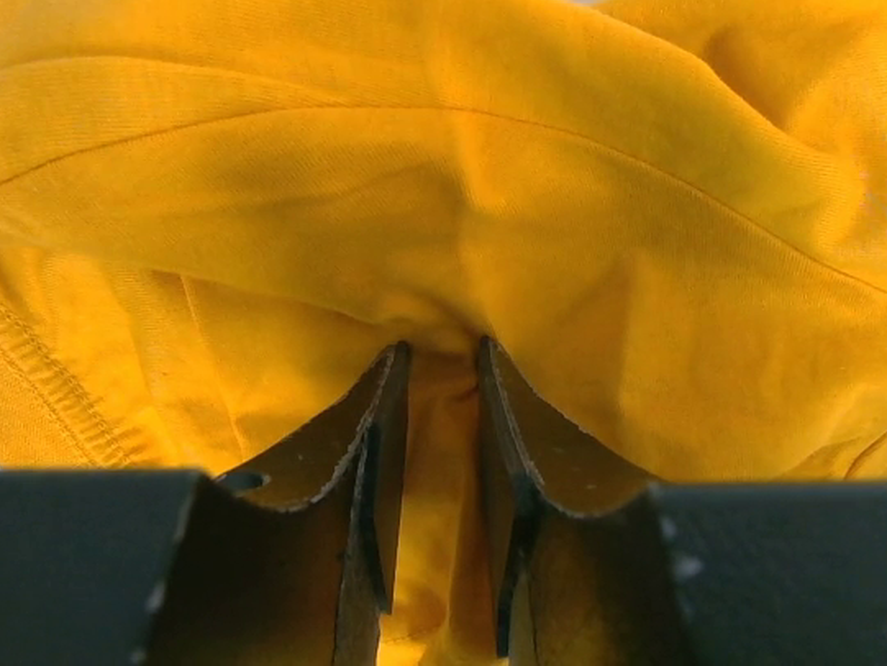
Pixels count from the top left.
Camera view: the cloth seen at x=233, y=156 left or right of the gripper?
Compared with the jaws, the cloth seen at x=233, y=156 is off to the left.
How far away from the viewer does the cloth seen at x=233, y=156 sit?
Along the camera's viewing axis, the cloth seen at x=233, y=156 is 11.5 cm out.
